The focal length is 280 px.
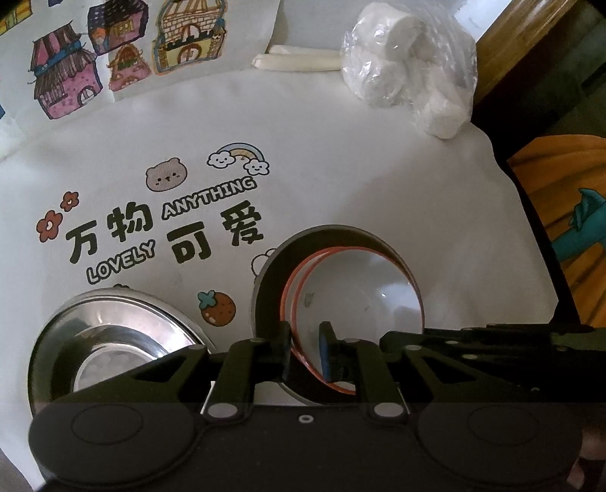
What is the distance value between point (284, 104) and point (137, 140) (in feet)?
0.572

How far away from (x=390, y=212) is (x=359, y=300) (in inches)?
5.85

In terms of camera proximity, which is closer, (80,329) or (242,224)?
(80,329)

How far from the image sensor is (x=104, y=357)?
0.543 ft

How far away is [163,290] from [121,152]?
0.153m

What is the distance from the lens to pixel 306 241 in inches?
7.63

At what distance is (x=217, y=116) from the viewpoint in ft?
0.891

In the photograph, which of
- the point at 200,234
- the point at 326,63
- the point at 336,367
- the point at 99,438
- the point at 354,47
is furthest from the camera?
the point at 326,63

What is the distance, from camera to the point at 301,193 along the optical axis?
27.1 centimetres

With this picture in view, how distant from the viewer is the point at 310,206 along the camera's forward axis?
27.0cm

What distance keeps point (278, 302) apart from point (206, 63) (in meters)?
0.302

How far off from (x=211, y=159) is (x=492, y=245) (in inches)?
14.68

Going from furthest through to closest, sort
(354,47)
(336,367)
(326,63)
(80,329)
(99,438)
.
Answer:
1. (326,63)
2. (354,47)
3. (80,329)
4. (336,367)
5. (99,438)

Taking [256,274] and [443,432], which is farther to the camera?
[256,274]

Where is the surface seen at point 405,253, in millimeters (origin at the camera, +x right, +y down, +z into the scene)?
(104, -7, 286)

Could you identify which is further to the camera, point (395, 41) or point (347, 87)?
point (347, 87)

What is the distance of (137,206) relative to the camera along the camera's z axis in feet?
0.720

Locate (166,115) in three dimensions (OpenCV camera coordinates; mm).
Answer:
(-153, -157, 253)

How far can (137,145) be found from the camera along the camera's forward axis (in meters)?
0.235

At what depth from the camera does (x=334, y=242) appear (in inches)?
7.83

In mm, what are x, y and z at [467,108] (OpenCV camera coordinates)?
(217, -204, 298)

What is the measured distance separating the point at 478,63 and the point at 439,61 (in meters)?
0.192

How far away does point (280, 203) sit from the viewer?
261mm
